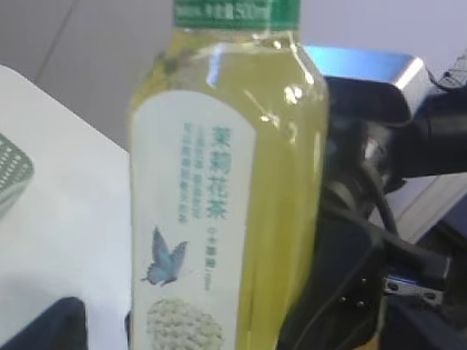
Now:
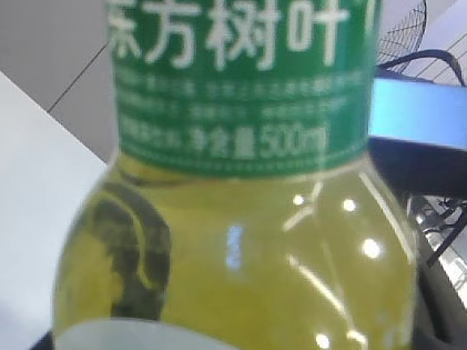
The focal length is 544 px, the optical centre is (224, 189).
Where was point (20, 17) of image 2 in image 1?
[128, 94]
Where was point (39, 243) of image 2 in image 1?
hidden
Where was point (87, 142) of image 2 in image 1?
hidden
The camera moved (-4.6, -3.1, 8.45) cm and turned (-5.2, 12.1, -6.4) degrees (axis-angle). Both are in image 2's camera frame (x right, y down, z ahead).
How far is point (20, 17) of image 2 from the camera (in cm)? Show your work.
Match in image 1: (128, 94)
Lens distortion: small
Without the rotation = (128, 94) rotated by (5.2, -12.1, 6.4) degrees = (15, 17)
Parallax in x = 15 − 20 = -5 px, too small to triangulate
Depth ≈ 111.5 cm
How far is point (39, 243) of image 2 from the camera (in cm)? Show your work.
Match in image 1: hidden, so can't triangulate
Depth ≈ 52.5 cm
